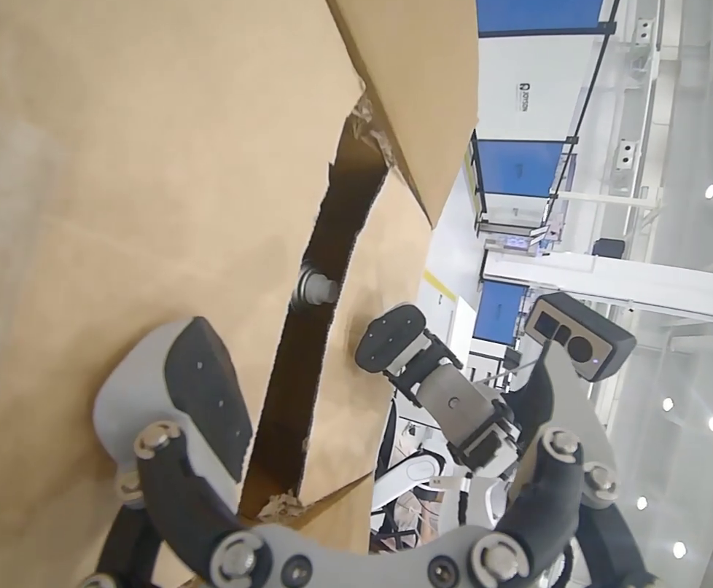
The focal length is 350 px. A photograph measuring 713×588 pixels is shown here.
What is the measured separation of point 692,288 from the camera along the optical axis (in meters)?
4.16

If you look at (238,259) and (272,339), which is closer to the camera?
(238,259)

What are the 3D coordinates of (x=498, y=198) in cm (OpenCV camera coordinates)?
(189.3, -127.4, 469.3)

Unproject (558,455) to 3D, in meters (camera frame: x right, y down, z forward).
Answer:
(0.047, 0.037, 0.074)

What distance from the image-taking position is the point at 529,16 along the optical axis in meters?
2.26

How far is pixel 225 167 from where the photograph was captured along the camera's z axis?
113 mm

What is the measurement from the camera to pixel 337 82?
0.15 m

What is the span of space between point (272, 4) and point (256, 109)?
0.03m

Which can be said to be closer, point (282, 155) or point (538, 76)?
point (282, 155)

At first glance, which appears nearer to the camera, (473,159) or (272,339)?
(272,339)

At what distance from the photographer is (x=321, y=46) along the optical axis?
14.0 cm

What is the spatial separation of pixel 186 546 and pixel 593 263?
5937mm

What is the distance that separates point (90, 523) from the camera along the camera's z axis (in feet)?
0.29

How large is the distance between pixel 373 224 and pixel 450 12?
0.13 meters

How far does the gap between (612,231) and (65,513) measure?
21.760ft

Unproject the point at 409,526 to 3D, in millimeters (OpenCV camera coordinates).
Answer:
(353, 1564, 2172)

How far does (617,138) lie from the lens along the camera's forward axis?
4.98 m

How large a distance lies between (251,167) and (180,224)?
0.03 m

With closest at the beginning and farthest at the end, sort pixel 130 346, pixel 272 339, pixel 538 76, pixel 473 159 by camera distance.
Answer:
pixel 130 346 → pixel 272 339 → pixel 538 76 → pixel 473 159

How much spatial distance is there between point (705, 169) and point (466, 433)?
22.223 ft

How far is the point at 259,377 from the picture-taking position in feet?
0.48

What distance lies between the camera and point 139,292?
9.5 cm

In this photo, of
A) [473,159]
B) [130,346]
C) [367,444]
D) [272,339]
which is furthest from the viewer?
[473,159]
